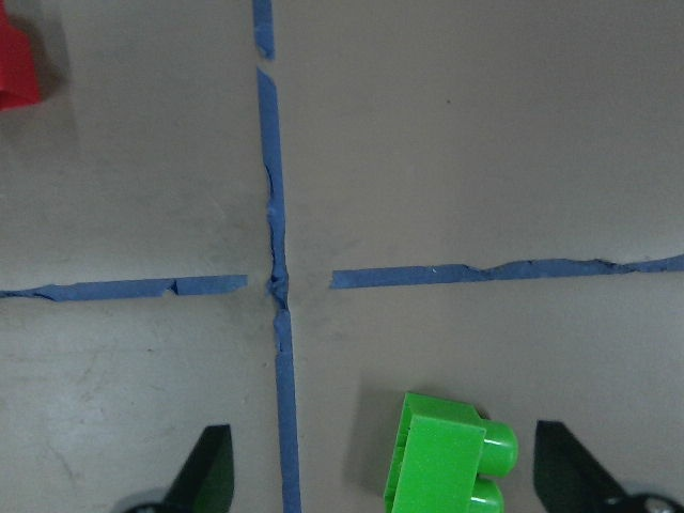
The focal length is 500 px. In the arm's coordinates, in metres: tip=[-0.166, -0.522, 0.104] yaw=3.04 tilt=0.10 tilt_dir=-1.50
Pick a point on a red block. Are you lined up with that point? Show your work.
Red block: at (19, 91)
Where the gripper would land: (370, 358)
Error right in the image ≈ -0.174 m
Error up in the image ≈ 0.143 m
Image right, in the arm's axes = (cos(yaw), sin(yaw)) = (cos(3.04), sin(3.04)) = (-0.995, 0.101)
Image up, in the arm's axes = (-sin(yaw), cos(yaw)) = (-0.101, -0.995)
Move = error right × image right + error up × image up = -0.174 × (-0.995, 0.101) + 0.143 × (-0.101, -0.995) = (0.159, -0.160) m
Goal = tip + move = (-0.166, -0.522) + (0.159, -0.160) = (-0.007, -0.682) m
Length of the move = √(0.159² + (-0.160)²) = 0.226 m
Lined up (within 0.02 m)? 0.226 ≥ 0.02, so no
